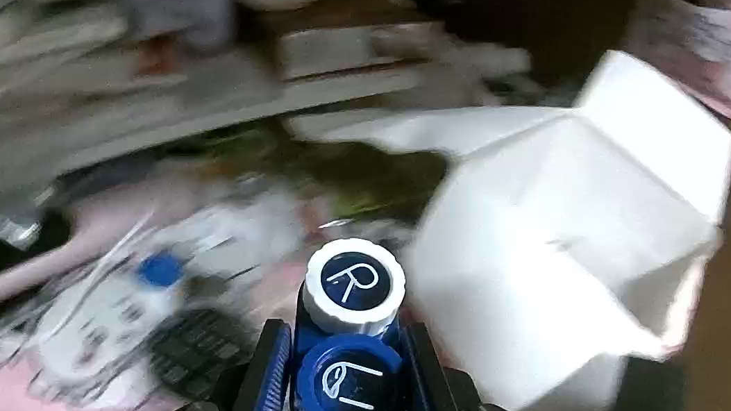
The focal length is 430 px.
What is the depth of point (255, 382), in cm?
8.6
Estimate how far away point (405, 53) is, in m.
0.38
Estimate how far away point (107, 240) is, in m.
0.27
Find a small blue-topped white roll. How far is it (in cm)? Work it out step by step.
Location: (352, 282)
Edge pixels: (303, 284), (405, 288)
Size in the image = √((405 − 303)² + (288 − 284)²) = 102 px
Physical size ≈ 2.7 cm
Distance from the camera = focal length × physical size / size in the image = 430 × 2.7 / 102 = 11.4 cm
